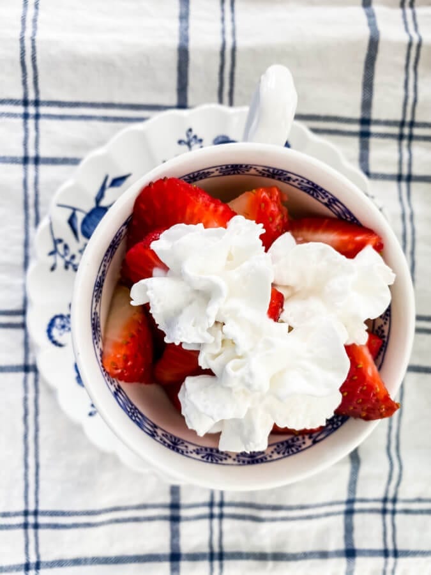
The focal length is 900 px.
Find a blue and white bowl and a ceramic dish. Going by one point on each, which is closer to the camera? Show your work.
Blue and white bowl: pixel (151, 401), depth ≈ 28.4 cm
Ceramic dish: pixel (85, 217), depth ≈ 32.6 cm
Comparison: 28.4 < 32.6
Answer: blue and white bowl
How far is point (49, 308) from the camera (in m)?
0.33
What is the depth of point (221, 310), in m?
0.25
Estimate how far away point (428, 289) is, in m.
0.36
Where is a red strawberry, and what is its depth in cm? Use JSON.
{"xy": [174, 208], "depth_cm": 25.7}
